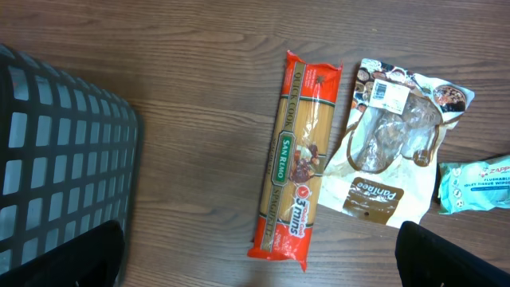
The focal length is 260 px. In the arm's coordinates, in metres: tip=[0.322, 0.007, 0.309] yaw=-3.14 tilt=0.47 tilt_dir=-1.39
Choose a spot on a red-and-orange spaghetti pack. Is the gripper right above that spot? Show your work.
Red-and-orange spaghetti pack: pixel (296, 162)
Where the gripper would land: (272, 167)
Error right in the picture ≈ 0.035 m
Error up in the picture ≈ 0.010 m
Picture right, in the arm's axes = (cos(yaw), sin(yaw)) = (cos(-3.14), sin(-3.14)) = (-1.000, -0.002)
Picture up, in the arm's axes = (-sin(yaw), cos(yaw)) = (0.002, -1.000)
Move = error right × picture right + error up × picture up = 0.035 × (-1.000, -0.002) + 0.010 × (0.002, -1.000) = (-0.035, -0.010) m
Target = tip + move = (0.322, 0.007) + (-0.035, -0.010) = (0.287, -0.003) m
Length of the move = √((-0.035)² + (-0.010)²) = 0.036 m
Lined up (within 0.02 m)? 0.036 ≥ 0.02, so no
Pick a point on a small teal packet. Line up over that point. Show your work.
Small teal packet: pixel (475, 182)
Where the gripper would land: (272, 167)
Error right in the picture ≈ 0.282 m
Error up in the picture ≈ -0.013 m
Picture right, in the arm's axes = (cos(yaw), sin(yaw)) = (cos(-3.14), sin(-3.14)) = (-1.000, -0.002)
Picture up, in the arm's axes = (-sin(yaw), cos(yaw)) = (0.002, -1.000)
Move = error right × picture right + error up × picture up = 0.282 × (-1.000, -0.002) + (-0.013) × (0.002, -1.000) = (-0.282, 0.012) m
Target = tip + move = (0.322, 0.007) + (-0.282, 0.012) = (0.040, 0.019) m
Length of the move = √((-0.282)² + 0.012²) = 0.282 m
Already lined up (within 0.02 m)? 0.282 ≥ 0.02, so no
